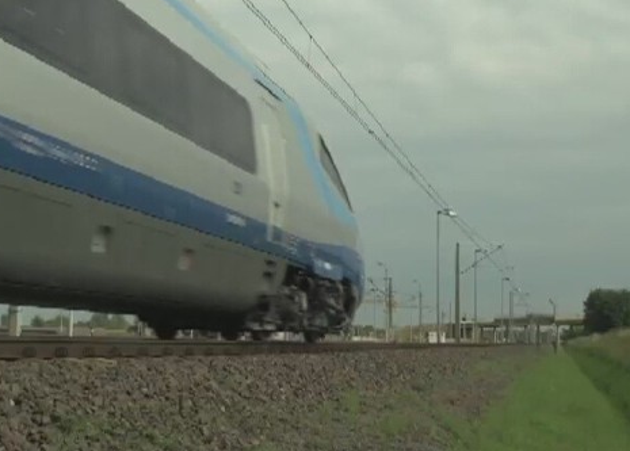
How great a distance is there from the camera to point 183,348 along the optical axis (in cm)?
1238

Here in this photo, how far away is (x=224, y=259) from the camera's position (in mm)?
13621

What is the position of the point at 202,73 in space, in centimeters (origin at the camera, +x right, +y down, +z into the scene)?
(-144, -195, 1347)

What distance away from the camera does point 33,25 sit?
30.8 feet

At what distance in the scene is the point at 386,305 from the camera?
79454 millimetres

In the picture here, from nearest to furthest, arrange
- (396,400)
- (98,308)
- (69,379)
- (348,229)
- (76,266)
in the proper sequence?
(69,379)
(76,266)
(98,308)
(396,400)
(348,229)

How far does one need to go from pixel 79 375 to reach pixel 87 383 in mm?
179

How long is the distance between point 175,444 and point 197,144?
598 cm

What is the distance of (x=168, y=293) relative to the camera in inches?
487

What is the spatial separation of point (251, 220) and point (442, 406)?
15.2ft

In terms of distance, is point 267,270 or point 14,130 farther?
point 267,270

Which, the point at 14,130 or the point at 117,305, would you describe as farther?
the point at 117,305

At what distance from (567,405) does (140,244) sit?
60.7ft

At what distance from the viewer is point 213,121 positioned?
13634 mm

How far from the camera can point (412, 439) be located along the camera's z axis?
12150mm

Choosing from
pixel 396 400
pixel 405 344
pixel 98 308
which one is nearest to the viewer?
pixel 98 308

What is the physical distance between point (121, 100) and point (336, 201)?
8.79m

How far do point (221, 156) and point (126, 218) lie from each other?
10.0 feet

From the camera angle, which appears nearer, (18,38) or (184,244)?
(18,38)

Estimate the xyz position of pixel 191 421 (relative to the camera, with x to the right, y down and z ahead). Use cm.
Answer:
(-98, 156, 828)

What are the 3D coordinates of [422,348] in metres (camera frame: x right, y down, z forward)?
(3.12, 3.59, 30.32)

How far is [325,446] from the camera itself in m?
9.52

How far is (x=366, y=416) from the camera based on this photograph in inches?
480
